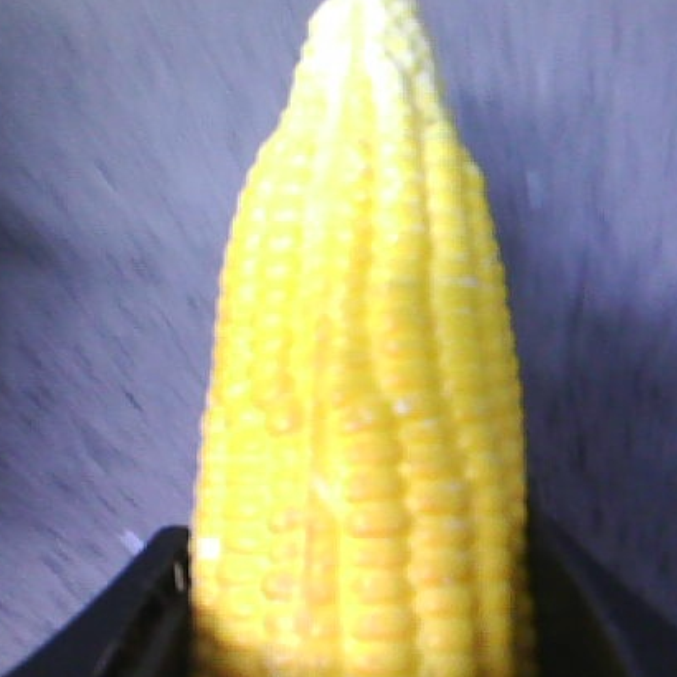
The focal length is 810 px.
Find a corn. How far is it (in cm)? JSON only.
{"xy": [362, 595], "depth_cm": 8.3}
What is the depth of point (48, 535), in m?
0.201
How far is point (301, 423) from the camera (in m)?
0.092
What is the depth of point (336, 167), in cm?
10.6
